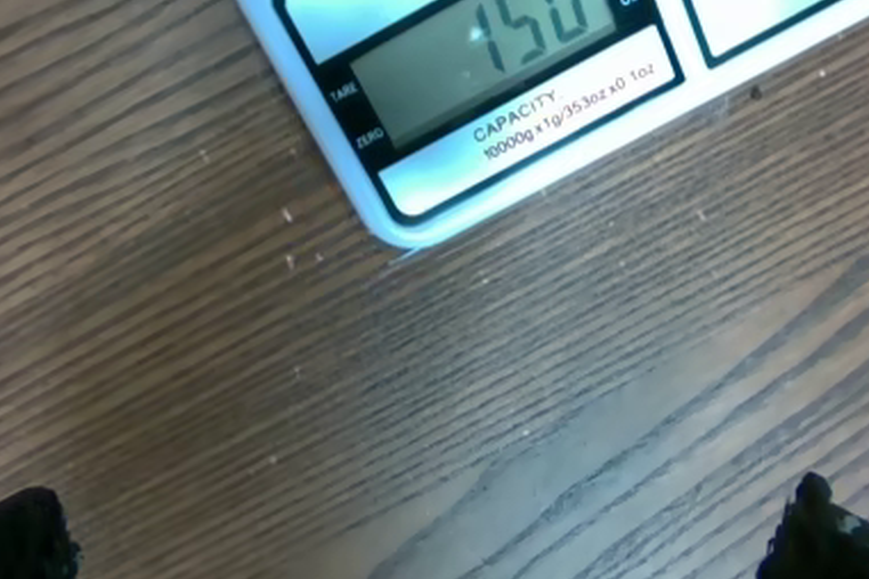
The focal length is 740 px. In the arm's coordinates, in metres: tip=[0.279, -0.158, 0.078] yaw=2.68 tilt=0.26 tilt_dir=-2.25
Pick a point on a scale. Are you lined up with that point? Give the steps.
Scale: at (507, 7)
Going straight down, the gripper lands at: (412, 337)
Offset right in the picture ≈ 0.018 m
Offset up in the picture ≈ 0.074 m
Picture right, in the arm's axes = (cos(yaw), sin(yaw)) = (cos(2.68), sin(2.68)) = (-0.895, 0.445)
Picture up, in the arm's axes = (-sin(yaw), cos(yaw)) = (-0.445, -0.895)
Move = offset right · picture right + offset up · picture up = 0.018 · (-0.895, 0.445) + 0.074 · (-0.445, -0.895) = (-0.049, -0.058) m
Target = tip + move = (0.279, -0.158) + (-0.049, -0.058) = (0.230, -0.216) m
Distance to move = √((-0.049)² + (-0.058)²) = 0.076 m
Lined up (within 0.02 m)? 0.076 ≥ 0.02, so no
